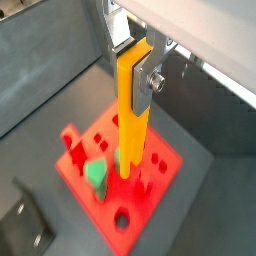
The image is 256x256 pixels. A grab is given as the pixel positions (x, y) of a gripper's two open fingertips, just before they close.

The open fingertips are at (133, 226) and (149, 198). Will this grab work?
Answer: No

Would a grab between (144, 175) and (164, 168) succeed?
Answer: No

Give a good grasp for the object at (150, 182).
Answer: [[134, 172], [152, 196]]

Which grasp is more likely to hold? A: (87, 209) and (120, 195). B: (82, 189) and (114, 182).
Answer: B

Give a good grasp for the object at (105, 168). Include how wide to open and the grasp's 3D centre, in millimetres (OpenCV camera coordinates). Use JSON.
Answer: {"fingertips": [[82, 186], [113, 172]], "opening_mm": 61, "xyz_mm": [-51, 75, 300]}

